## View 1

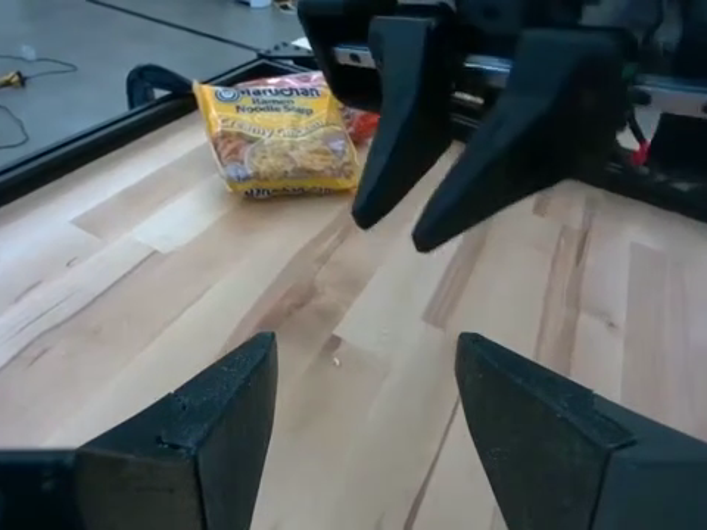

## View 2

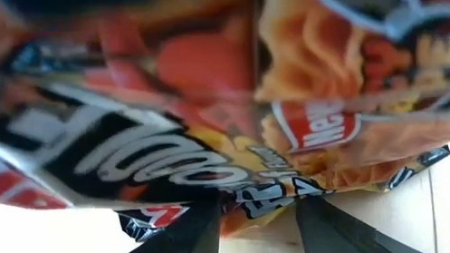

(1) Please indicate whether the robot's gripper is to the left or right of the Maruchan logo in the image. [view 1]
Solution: right
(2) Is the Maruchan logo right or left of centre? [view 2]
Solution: right
